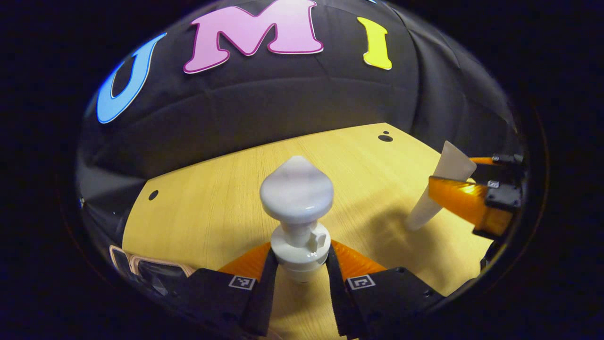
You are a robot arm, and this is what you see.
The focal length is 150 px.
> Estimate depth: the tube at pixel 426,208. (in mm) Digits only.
162
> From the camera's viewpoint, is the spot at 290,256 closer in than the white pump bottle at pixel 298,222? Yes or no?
No.
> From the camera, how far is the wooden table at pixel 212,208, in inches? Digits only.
11.2
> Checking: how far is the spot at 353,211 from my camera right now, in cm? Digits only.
26.2
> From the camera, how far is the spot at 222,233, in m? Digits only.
0.235
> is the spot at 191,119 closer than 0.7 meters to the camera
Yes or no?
Yes.
